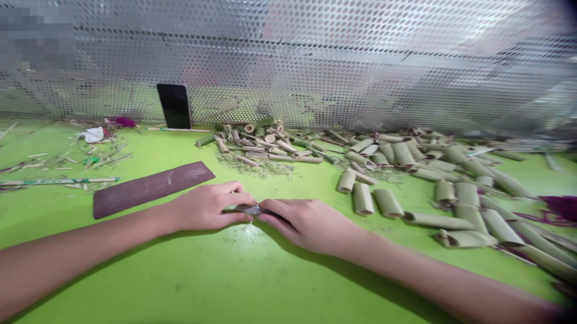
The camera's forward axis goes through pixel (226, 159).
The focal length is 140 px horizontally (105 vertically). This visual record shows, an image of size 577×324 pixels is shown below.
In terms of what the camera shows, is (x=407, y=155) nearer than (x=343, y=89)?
Yes

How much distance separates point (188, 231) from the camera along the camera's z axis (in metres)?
0.22

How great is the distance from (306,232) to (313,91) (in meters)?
0.53

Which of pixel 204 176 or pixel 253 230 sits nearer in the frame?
pixel 253 230

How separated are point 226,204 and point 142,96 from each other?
75.8 cm

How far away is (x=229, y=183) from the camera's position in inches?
9.41

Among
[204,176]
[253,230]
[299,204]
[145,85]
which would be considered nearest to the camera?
[299,204]

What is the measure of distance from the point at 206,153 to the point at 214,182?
119 mm

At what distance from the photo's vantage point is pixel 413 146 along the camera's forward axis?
37.4 centimetres

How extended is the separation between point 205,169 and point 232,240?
186 mm

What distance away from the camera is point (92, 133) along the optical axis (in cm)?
37.8

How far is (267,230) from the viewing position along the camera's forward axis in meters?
0.22

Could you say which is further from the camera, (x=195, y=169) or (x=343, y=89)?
(x=343, y=89)

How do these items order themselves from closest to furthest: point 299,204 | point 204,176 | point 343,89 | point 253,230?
point 299,204, point 253,230, point 204,176, point 343,89

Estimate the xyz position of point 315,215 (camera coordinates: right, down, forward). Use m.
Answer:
(0.118, 0.098, 0.190)

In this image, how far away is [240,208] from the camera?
24.0 cm

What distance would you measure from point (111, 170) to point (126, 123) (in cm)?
23.5

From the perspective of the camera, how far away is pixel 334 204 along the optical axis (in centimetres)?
28.3

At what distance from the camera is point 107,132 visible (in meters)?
0.41

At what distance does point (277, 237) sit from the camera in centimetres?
21.5

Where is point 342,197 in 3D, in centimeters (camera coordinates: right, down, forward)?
(24.2, 10.4, 29.9)

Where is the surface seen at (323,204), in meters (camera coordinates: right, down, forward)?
(0.144, 0.088, 0.213)

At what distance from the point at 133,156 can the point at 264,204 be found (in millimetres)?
331
